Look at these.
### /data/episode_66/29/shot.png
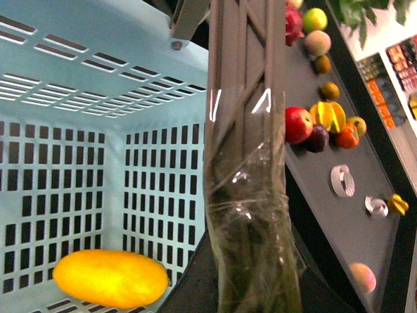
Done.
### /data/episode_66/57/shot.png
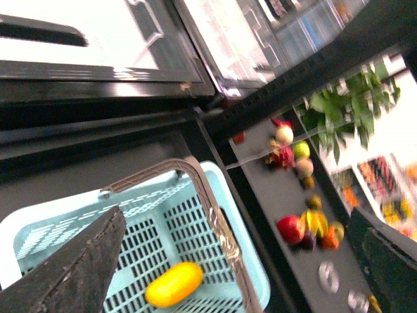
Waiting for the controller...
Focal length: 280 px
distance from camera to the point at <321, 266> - 115.8 cm.
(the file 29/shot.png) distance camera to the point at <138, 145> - 34.5 cm.
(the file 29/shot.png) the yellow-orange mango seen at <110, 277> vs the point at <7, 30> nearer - The point at <7, 30>.
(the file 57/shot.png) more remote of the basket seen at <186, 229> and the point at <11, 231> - The basket seen at <186, 229>.
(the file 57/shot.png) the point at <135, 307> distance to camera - 53.5 cm.
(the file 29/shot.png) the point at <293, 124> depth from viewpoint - 71.2 cm.
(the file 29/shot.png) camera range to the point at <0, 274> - 26.1 cm.
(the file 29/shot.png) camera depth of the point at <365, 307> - 69.1 cm.
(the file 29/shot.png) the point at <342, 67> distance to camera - 113.3 cm.
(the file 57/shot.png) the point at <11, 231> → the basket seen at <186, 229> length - 38.9 cm.
